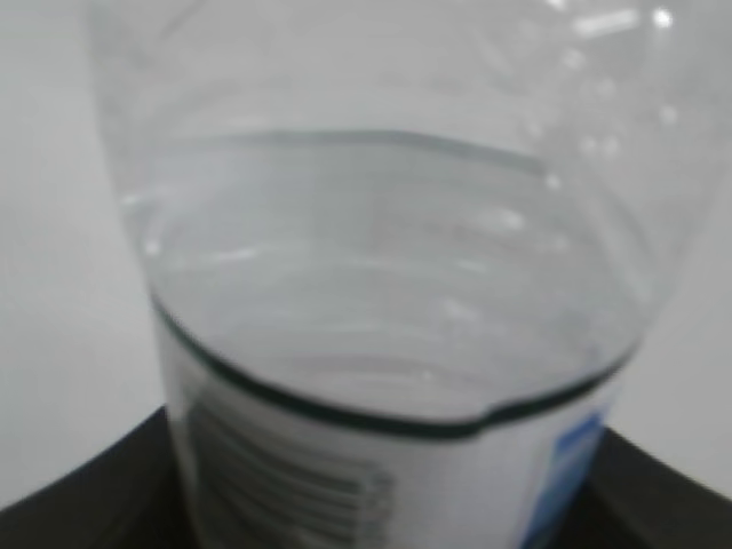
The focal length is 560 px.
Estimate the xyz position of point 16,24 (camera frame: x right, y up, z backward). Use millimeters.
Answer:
(-288, 188, -462)

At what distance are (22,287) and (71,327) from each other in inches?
1.56

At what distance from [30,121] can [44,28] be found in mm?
117

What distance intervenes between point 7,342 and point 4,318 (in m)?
0.016

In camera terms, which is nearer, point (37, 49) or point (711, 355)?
point (711, 355)

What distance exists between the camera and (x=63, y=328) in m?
0.369

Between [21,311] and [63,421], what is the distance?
2.85 inches

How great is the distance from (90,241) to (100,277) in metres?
0.029

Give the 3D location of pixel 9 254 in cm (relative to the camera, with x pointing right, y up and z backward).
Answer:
(-22.9, 0.0, -36.1)

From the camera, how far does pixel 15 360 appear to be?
32.5cm

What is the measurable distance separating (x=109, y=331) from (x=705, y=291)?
0.404 metres

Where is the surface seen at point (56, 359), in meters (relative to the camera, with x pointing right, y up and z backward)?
(-0.193, -0.065, -0.351)

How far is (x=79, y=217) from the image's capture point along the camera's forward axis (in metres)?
0.423

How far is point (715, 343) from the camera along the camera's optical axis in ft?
1.162

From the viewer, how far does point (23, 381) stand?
32.3cm

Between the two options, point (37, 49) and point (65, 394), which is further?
point (37, 49)

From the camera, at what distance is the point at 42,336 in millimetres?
351

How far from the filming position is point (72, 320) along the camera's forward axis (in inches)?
14.90

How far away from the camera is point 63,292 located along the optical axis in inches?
15.12

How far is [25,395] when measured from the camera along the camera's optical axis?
0.320 m
